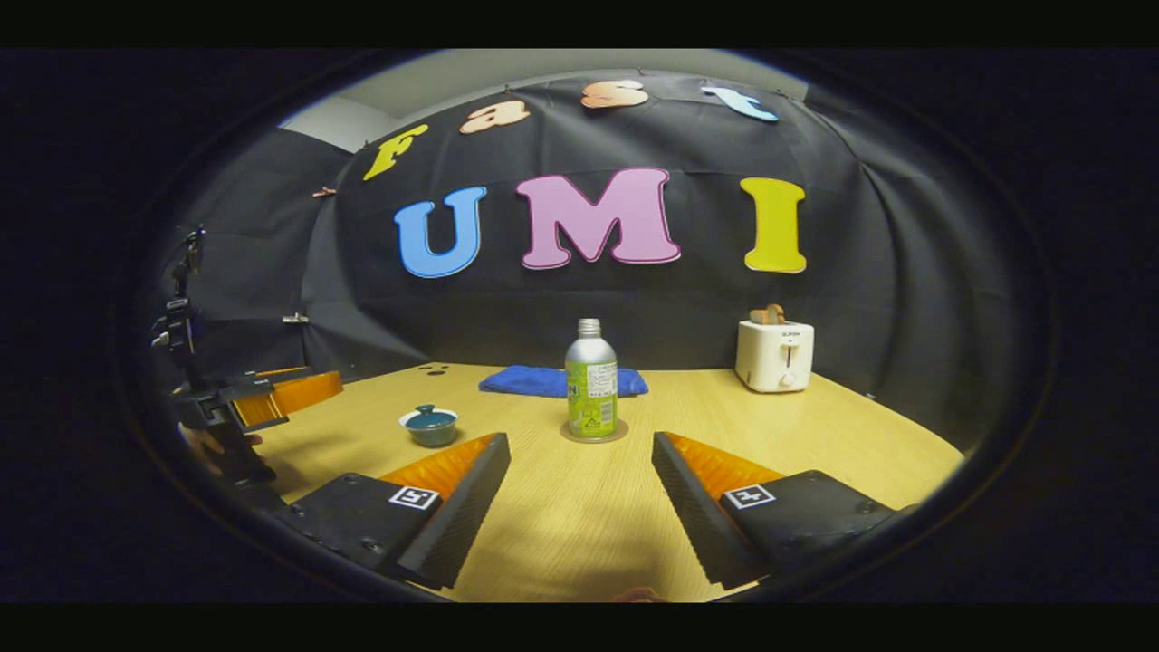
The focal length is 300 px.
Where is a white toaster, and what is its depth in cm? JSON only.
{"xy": [774, 353], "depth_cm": 43.3}
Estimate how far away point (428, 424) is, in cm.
33.0
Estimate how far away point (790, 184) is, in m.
0.450
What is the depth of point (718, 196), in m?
0.522
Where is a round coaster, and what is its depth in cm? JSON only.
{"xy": [594, 440], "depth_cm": 35.7}
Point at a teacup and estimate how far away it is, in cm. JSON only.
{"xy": [429, 425], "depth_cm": 32.7}
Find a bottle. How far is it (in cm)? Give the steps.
Position in the image: (592, 381)
Edge pixels: (566, 379), (618, 377)
Span in pixels = sqrt((618 - 566)^2 + (379 - 377)^2) = 52 px
Actual span ≈ 6.1 cm
Distance from the camera = focal length * actual span / span in pixels = 300 * 6.1 / 52 = 35.2 cm
